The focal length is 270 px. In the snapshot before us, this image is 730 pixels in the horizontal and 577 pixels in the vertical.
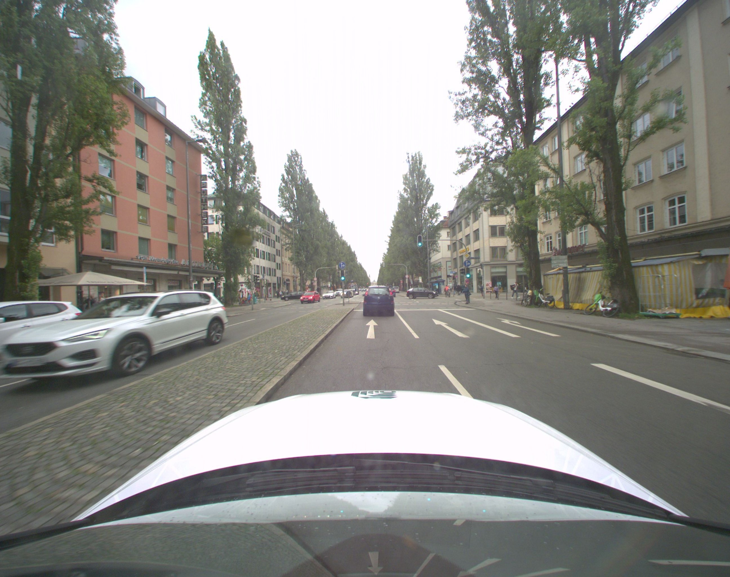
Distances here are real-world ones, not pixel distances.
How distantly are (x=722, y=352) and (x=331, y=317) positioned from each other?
11874 mm

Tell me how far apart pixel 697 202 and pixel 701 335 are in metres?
12.8

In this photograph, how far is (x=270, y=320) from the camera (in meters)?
14.3

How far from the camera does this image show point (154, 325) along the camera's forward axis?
233 inches

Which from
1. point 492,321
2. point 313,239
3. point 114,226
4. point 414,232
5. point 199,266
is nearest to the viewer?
point 492,321

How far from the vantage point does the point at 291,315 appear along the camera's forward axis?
54.4 feet

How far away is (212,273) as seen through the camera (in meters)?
32.4

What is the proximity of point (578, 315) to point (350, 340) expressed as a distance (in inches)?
420

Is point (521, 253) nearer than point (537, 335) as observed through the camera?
No

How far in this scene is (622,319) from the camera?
10.4 m

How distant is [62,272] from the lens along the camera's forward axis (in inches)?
723

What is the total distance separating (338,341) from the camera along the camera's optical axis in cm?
778

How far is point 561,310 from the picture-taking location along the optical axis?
46.1 ft

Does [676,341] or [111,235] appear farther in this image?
[111,235]

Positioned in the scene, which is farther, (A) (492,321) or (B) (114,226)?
(B) (114,226)

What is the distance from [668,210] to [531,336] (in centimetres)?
1636

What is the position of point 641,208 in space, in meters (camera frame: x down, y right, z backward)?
(-5.04, 17.81, -17.91)

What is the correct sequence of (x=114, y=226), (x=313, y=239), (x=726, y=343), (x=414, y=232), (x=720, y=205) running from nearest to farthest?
(x=726, y=343) < (x=720, y=205) < (x=114, y=226) < (x=414, y=232) < (x=313, y=239)

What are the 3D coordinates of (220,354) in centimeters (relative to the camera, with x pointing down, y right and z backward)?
(150, -337, -616)

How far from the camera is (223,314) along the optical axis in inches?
337

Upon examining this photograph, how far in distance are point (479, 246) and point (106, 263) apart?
45.5 m

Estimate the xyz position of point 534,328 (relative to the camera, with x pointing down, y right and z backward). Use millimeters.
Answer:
(1446, 5841, -9676)

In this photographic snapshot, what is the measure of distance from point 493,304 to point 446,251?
171 feet
